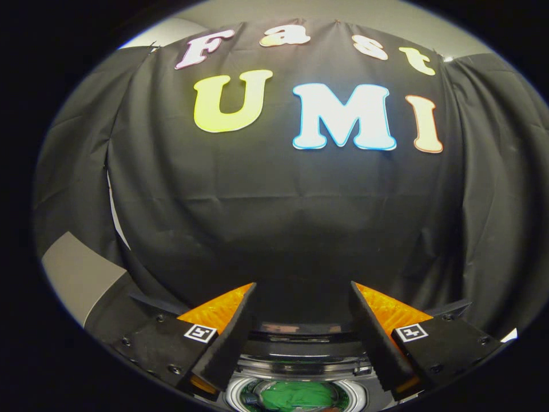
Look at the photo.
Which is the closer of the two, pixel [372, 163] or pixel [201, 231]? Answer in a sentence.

Pixel [372, 163] is nearer.

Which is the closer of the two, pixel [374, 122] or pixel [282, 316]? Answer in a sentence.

Pixel [374, 122] is nearer.

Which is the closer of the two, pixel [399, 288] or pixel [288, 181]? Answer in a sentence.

Pixel [288, 181] is nearer.

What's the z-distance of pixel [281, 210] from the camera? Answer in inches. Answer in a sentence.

I'd estimate 26.0 inches.

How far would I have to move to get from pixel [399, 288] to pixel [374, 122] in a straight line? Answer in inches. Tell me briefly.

Around 36.5 inches.

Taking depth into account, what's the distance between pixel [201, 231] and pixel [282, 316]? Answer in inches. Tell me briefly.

Approximately 24.3 inches.

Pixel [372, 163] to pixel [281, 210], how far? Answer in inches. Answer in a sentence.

My estimate is 14.9 inches.

